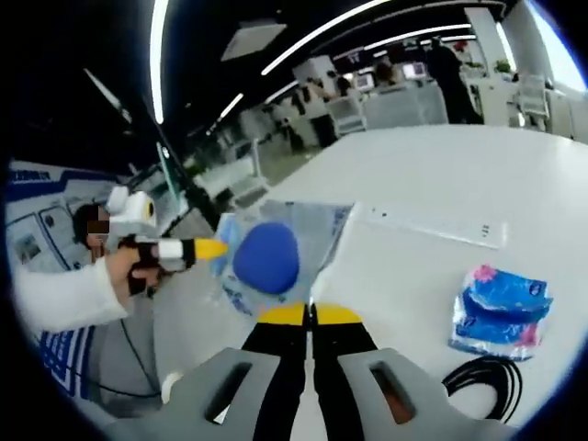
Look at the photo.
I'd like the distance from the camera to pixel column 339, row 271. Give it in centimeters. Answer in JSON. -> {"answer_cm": 29.9}
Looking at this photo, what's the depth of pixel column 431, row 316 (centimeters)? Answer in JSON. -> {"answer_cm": 17.0}
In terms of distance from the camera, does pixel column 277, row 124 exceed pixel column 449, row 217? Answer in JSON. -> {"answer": true}
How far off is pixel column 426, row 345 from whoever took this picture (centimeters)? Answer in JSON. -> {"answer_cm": 14.5}
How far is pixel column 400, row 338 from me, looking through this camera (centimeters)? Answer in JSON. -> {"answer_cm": 17.0}
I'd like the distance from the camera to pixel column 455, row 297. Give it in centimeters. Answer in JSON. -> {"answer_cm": 16.9}
